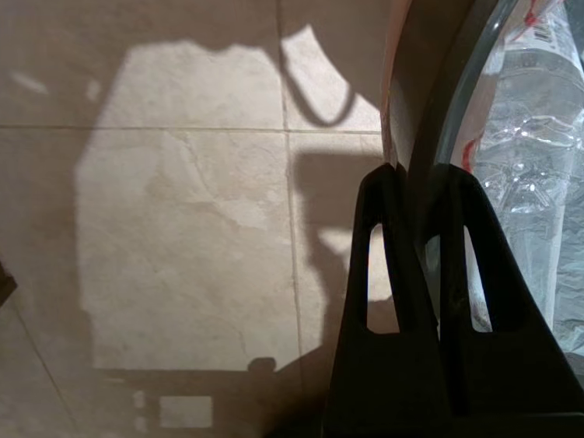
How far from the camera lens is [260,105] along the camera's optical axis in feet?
1.49

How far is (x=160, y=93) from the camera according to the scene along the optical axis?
45.5 centimetres

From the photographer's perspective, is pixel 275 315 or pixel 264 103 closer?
pixel 264 103

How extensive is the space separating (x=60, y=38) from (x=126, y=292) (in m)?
0.28

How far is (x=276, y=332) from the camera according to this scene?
24.36 inches

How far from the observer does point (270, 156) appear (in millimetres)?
481

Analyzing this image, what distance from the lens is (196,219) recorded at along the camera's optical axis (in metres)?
0.53

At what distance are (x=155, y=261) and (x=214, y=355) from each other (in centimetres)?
15.6

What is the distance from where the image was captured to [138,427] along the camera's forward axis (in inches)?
29.24

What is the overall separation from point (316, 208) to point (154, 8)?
0.23 m

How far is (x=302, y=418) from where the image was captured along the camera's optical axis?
2.338ft

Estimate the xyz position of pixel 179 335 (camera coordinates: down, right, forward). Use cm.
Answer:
(13.6, -12.9, 62.9)

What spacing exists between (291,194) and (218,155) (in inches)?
3.03

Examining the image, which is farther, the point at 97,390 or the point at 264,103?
the point at 97,390

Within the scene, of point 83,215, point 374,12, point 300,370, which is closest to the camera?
point 374,12

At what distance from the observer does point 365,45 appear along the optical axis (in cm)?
41.7

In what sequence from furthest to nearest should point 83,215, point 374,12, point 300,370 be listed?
1. point 300,370
2. point 83,215
3. point 374,12

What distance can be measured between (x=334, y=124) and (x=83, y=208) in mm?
259

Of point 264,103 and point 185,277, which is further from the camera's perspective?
point 185,277

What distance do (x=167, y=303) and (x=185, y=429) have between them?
0.783 ft

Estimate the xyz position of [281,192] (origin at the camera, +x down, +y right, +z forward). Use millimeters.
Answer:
(-26, -9, 504)

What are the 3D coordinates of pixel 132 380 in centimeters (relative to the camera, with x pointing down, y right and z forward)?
(20.3, -19.6, 68.4)

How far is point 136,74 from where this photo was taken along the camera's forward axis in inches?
17.63
